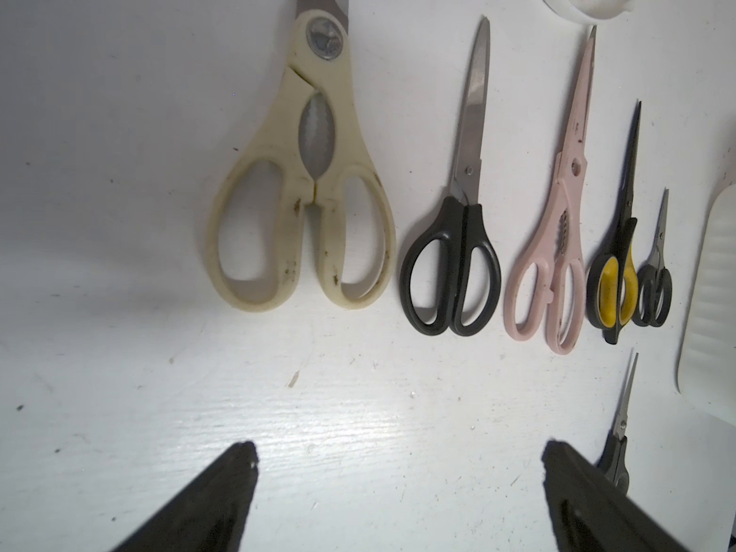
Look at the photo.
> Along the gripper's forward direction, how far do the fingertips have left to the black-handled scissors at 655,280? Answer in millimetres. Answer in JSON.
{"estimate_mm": 191}
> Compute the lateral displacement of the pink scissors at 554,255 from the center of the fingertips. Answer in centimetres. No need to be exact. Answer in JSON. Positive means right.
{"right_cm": 11}
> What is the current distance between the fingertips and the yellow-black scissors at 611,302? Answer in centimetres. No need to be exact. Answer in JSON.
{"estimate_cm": 23}
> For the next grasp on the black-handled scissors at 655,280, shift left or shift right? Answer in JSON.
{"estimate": "right"}
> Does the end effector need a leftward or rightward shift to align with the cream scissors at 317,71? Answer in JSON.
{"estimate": "left"}
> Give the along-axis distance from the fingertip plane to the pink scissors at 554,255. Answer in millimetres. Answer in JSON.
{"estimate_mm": 147}
